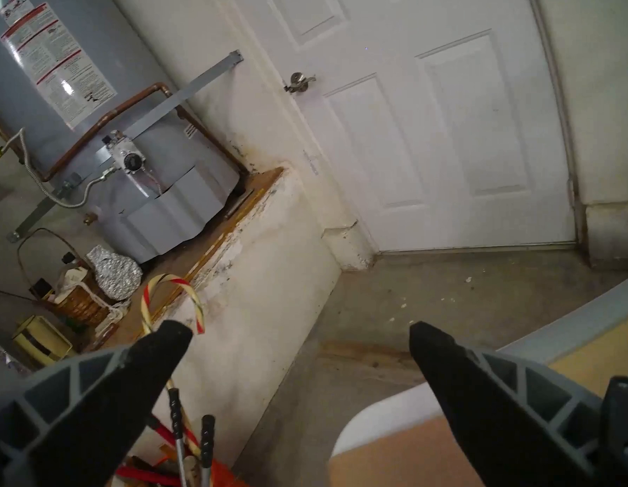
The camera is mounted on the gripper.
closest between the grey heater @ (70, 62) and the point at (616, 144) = The point at (616, 144)
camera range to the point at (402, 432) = 9 in
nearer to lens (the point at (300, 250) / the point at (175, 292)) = The point at (175, 292)
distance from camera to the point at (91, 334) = 41 in
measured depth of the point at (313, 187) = 58 in
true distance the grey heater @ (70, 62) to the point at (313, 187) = 39 in
